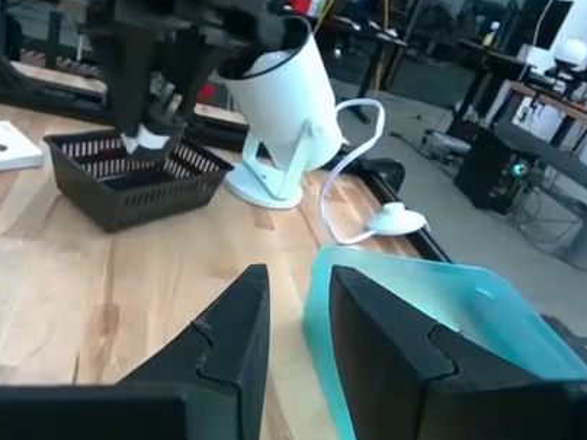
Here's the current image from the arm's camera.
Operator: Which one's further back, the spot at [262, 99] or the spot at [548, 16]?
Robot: spot at [548, 16]
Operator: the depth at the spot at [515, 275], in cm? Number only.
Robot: 256.0
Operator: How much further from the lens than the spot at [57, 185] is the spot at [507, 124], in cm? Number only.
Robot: 306.8
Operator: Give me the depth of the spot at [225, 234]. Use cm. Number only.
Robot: 46.8
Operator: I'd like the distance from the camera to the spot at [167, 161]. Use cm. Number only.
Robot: 52.8
